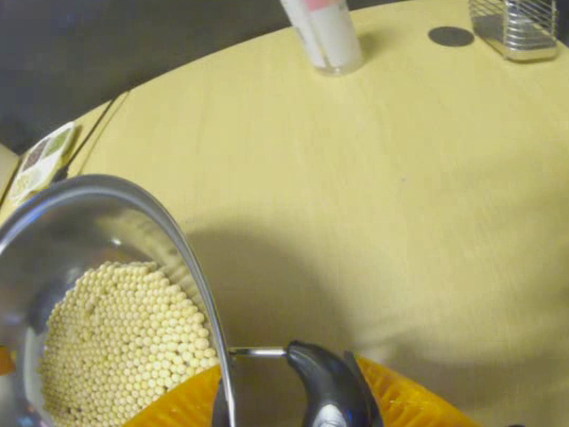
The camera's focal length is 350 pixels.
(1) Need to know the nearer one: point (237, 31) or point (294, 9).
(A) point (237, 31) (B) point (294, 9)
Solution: B
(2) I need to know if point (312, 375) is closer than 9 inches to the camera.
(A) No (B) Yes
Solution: B
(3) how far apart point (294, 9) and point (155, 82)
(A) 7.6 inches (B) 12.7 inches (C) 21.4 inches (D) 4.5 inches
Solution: B
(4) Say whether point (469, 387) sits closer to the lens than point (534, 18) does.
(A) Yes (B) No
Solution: A
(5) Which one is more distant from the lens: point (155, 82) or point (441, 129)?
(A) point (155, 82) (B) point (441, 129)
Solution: A
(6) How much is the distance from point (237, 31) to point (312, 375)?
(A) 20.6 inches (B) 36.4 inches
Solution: A
